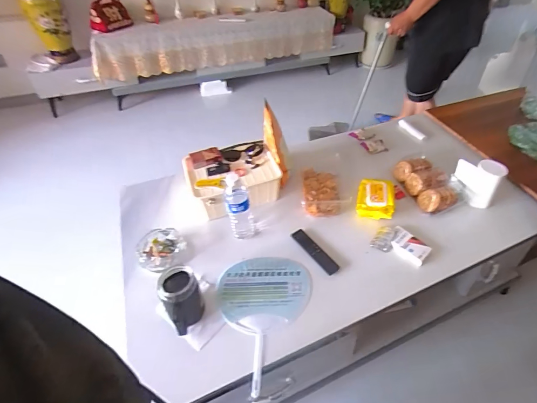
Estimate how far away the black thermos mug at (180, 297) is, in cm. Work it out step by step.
Edge pixels: (167, 269), (196, 323)
True size parallel to the image plane ≈ 13.4 cm
Size in pixels = √((196 - 167)² + (323 - 269)²) = 61 px
Focal length ≈ 330 px
Depth = focal length × true size / size in pixels = 330 × 13.4 / 61 = 72.5 cm
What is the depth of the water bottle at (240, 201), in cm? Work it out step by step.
Edge pixels: (230, 172), (244, 238)
True size parallel to the image plane ≈ 18.2 cm
Size in pixels = √((244 - 230)² + (238 - 172)²) = 67 px
Depth = focal length × true size / size in pixels = 330 × 18.2 / 67 = 89.6 cm
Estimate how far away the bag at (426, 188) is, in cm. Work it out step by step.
Edge pixels: (403, 160), (447, 208)
True size parallel to the image plane ≈ 21.5 cm
Size in pixels = √((447 - 403)² + (208 - 160)²) = 65 px
Depth = focal length × true size / size in pixels = 330 × 21.5 / 65 = 109.2 cm
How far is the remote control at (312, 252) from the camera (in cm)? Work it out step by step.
Edge pixels: (295, 231), (336, 273)
True size parallel to the image plane ≈ 15.7 cm
Size in pixels = √((336 - 295)² + (273 - 231)²) = 59 px
Depth = focal length × true size / size in pixels = 330 × 15.7 / 59 = 87.8 cm
